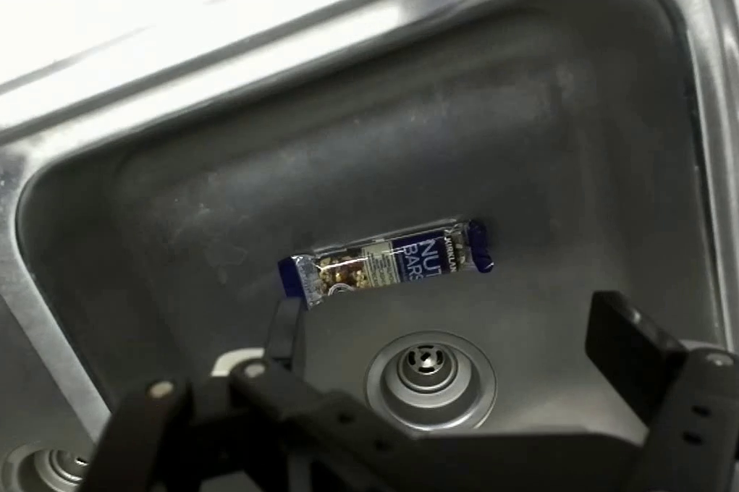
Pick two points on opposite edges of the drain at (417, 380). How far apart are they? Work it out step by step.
Actual size: about 11.2 cm
Edges: (366, 380), (495, 380)
Apparent size = 495 - 366 = 129 px
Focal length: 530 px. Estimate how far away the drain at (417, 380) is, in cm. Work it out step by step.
Distance = focal length * actual size / apparent size = 530 * 11.2 / 129 = 46.0 cm
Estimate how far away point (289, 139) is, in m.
0.39
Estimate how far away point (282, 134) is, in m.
0.38
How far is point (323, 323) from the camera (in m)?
0.45
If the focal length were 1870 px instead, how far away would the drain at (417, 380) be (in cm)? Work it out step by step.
Distance = focal length * actual size / apparent size = 1870 * 11.2 / 129 = 162.4 cm
